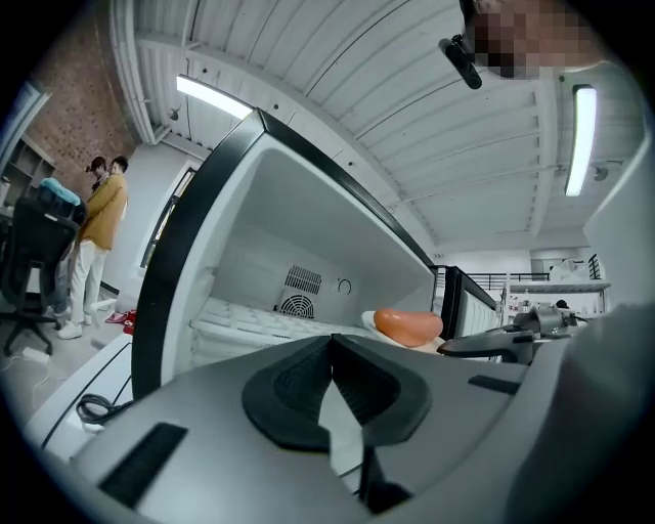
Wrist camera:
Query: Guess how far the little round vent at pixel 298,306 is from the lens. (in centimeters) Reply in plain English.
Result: Depth: 31.1 cm.
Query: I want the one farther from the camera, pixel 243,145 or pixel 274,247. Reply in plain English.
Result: My answer is pixel 274,247.
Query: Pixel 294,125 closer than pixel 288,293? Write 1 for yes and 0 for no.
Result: 0
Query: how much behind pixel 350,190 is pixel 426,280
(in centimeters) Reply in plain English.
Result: Pixel 426,280 is farther by 14.1 cm.
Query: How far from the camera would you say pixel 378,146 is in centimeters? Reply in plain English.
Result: Depth: 137.9 cm.
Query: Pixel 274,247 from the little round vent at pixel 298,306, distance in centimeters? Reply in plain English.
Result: Looks like 13.0 cm.
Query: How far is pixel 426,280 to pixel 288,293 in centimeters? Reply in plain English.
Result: About 27.9 cm, straight-line.
